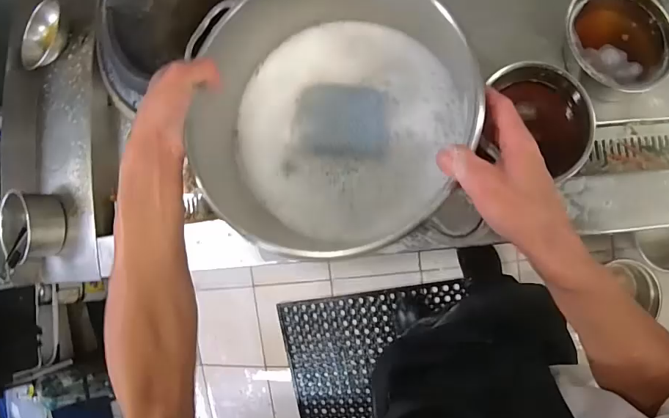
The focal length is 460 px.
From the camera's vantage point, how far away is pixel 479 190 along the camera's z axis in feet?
1.042

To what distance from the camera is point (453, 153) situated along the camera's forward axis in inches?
12.84

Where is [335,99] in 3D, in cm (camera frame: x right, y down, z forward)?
(0.1, -11.6, 47.2)

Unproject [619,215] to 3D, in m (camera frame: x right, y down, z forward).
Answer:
(0.373, 0.005, 0.514)

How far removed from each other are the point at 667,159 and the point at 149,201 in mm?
674

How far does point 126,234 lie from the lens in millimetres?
358

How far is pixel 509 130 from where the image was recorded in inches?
12.96

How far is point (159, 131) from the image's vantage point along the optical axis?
36.7 cm

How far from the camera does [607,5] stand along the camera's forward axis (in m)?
0.532

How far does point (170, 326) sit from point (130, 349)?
0.133ft

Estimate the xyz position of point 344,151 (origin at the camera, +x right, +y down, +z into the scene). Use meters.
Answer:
(0.010, -0.060, 0.478)

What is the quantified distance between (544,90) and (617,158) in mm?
151

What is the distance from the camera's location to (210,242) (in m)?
0.745

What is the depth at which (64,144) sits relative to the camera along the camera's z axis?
0.891 metres

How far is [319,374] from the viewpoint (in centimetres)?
152.4
